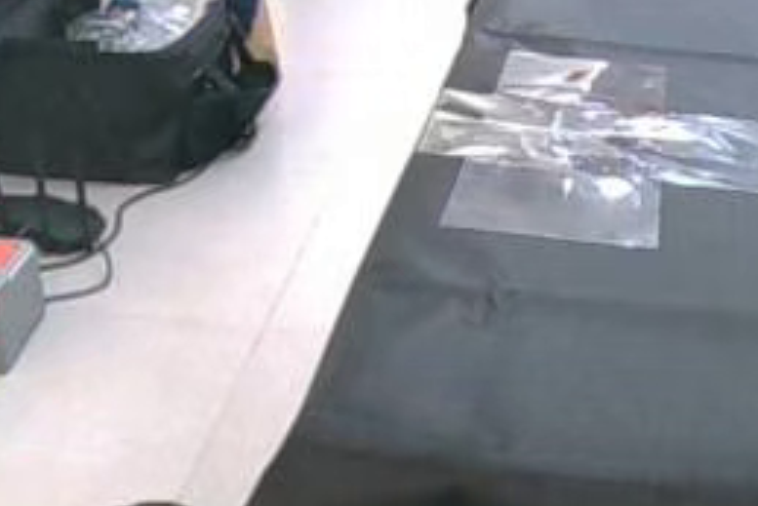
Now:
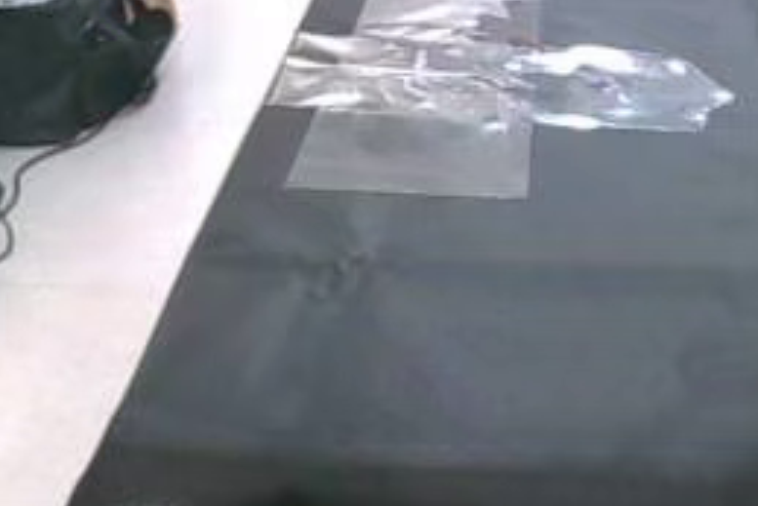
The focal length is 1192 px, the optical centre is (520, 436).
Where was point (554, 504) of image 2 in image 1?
out of view
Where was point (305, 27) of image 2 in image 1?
[450, 85]
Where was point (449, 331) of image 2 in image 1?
[592, 361]
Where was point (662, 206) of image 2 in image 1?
out of view
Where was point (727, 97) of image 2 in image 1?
out of view
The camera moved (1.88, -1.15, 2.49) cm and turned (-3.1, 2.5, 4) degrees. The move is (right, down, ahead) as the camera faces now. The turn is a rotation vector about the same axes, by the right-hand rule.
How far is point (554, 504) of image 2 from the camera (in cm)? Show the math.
Same point in image 1: out of view, so can't triangulate
Estimated depth ~ 23.1 cm
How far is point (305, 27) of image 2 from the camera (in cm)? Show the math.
Same point in image 1: (450, 85)
Lens distortion: small
Without the rotation = (450, 85) rotated by (3.1, -2.5, -4) degrees = (369, 20)
Parallax in x = 369 - 305 = 64 px
Pixels from centre = 369 - 520 = -151 px
Depth = (focal length * move right - pixels from centre * move ahead) / parallax = (1192 * 1.88 - (-151) * 2.49) / 64 = (2240.96 - (-375.99)) / 64 = 2616.95 / 64 = 40.9 cm
